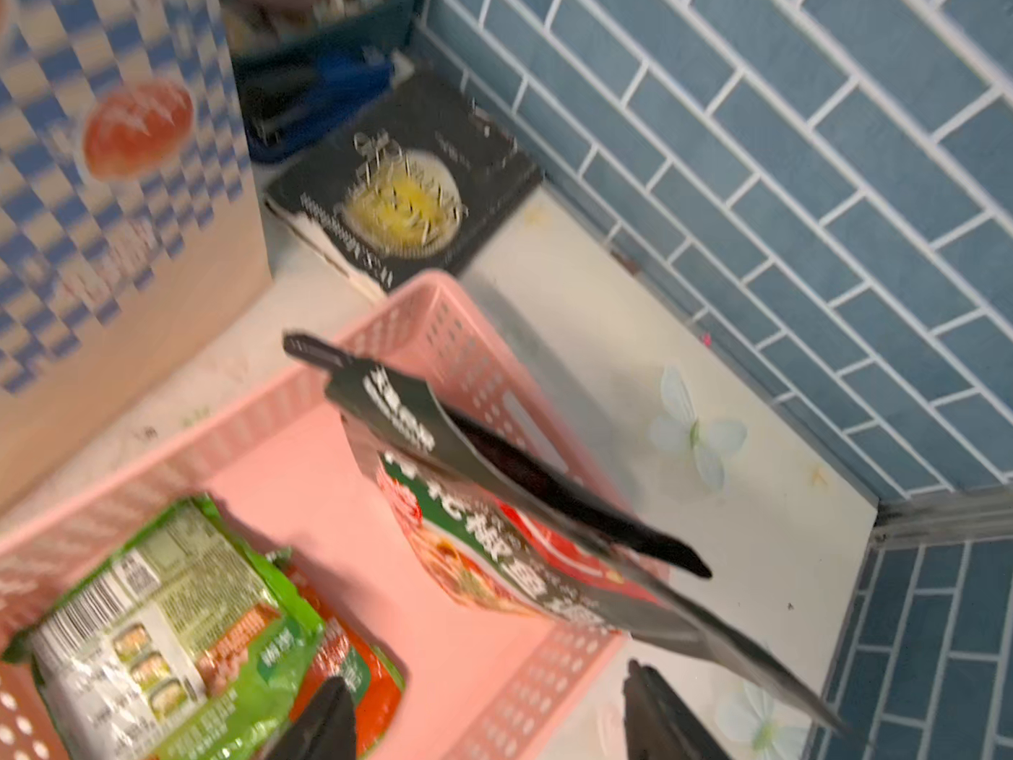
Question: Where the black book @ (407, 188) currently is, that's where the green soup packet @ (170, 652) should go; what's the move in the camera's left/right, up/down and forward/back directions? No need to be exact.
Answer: Right: 12cm, up: 32cm, forward: 16cm.

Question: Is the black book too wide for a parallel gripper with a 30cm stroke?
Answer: No.

